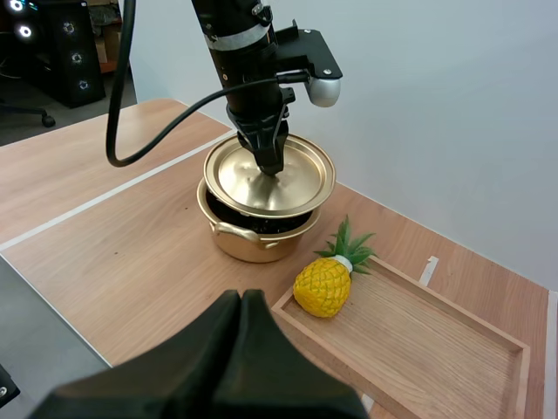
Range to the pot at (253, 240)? around 37.1cm
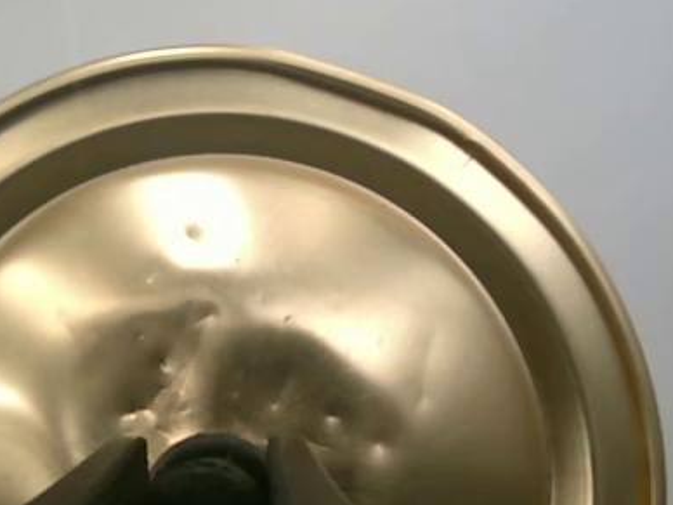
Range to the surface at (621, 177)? around 31.9cm
